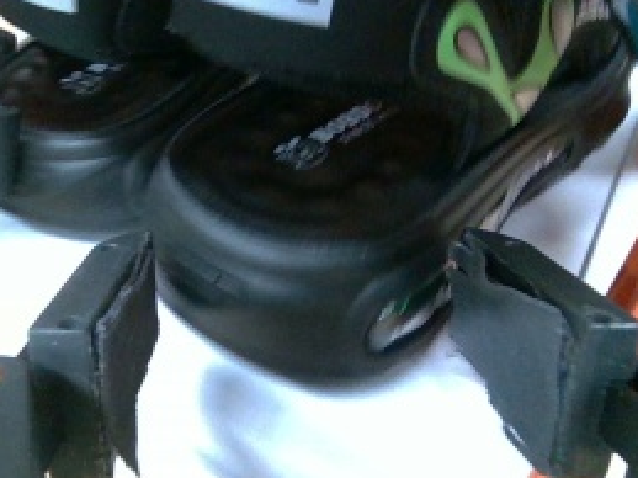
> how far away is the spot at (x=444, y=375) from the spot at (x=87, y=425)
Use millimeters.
76 millimetres
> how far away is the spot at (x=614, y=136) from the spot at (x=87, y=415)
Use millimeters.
169 millimetres
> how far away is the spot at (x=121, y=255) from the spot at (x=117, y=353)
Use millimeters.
19 millimetres
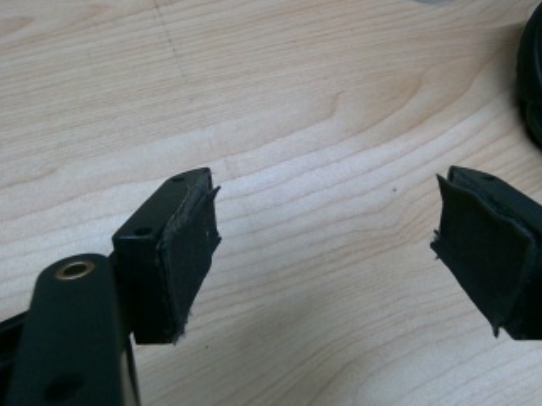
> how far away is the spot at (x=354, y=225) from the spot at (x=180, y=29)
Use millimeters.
138 millimetres
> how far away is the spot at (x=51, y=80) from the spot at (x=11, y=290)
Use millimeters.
97 millimetres
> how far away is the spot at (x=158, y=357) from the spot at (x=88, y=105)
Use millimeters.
115 millimetres
